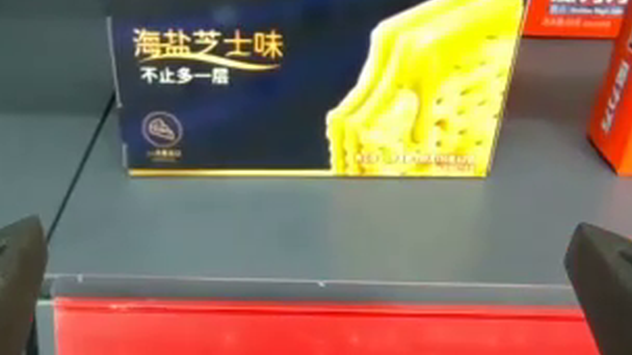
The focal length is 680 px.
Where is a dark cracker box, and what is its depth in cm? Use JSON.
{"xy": [321, 40], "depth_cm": 29.1}
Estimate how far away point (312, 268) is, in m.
0.27
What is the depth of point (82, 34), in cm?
47.1
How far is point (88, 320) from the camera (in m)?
0.26
